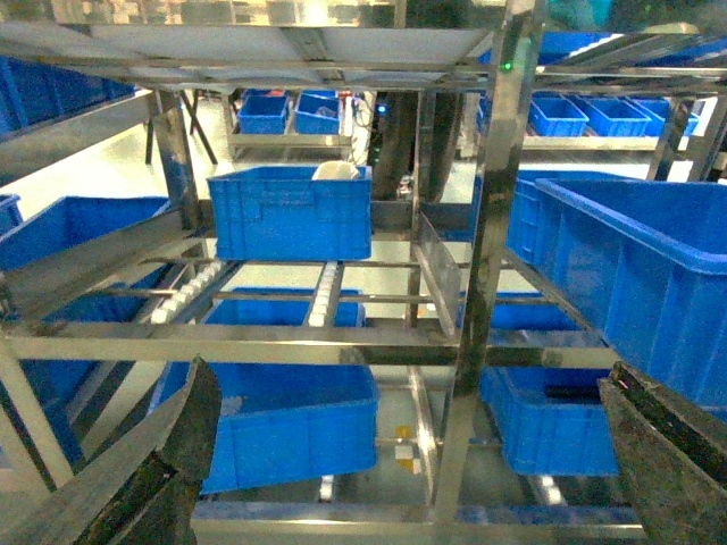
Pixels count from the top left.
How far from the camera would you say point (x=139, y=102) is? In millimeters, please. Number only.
1000
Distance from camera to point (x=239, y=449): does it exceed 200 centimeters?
Nope.
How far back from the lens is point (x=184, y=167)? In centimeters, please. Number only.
116.1
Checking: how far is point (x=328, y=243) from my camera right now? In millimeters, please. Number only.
900
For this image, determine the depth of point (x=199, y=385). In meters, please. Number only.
0.089
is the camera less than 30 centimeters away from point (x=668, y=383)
Nope.
